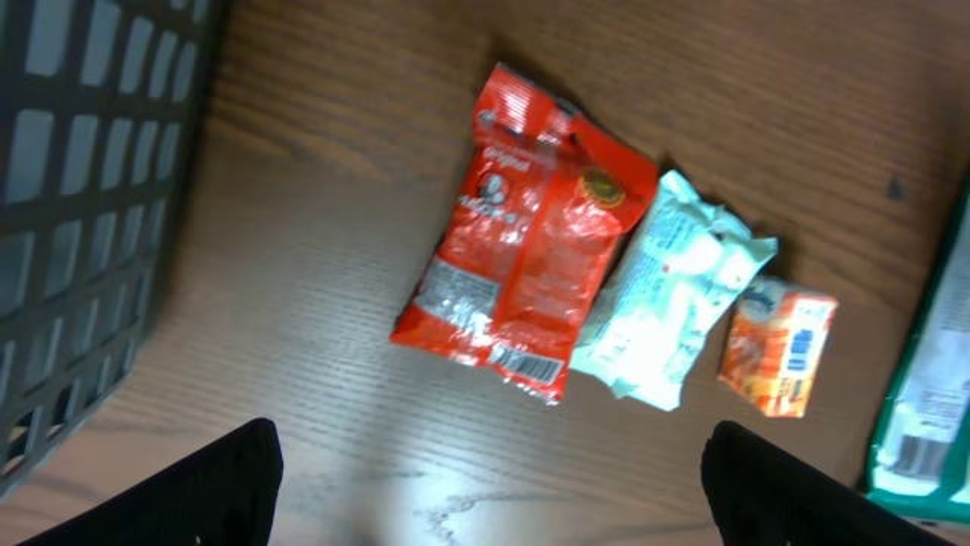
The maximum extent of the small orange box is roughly 7.3cm.
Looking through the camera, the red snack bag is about 25.9cm away.
